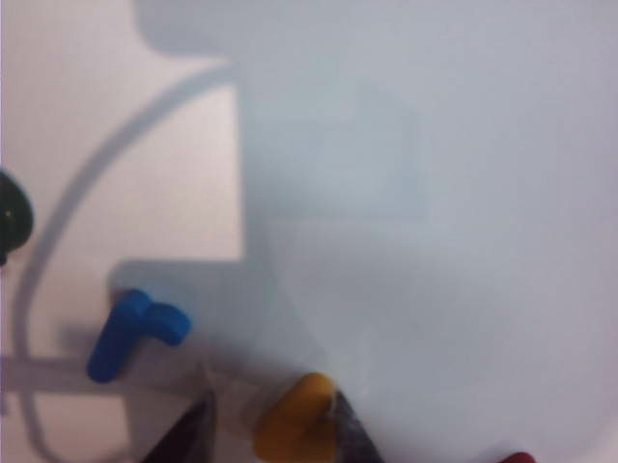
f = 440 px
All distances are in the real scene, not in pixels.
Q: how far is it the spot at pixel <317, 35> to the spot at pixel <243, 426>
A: 9.2 centimetres
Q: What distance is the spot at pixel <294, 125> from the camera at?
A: 8.6 centimetres
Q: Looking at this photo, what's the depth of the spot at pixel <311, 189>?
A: 9.0 centimetres
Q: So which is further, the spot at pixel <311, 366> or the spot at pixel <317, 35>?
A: The spot at pixel <311, 366>
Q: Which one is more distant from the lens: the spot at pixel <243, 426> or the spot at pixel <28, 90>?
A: The spot at pixel <243, 426>
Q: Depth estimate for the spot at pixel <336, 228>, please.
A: 9.2 centimetres
